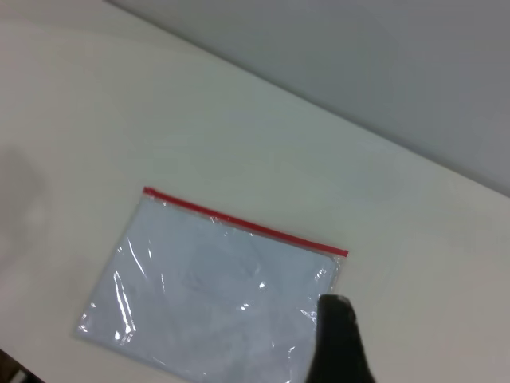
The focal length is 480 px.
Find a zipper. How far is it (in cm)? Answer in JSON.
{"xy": [243, 223], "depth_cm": 71.5}
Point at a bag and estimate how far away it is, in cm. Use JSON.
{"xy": [207, 296], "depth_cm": 66.8}
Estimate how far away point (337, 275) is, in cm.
67.7
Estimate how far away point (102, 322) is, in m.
0.66
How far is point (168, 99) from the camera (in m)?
0.82
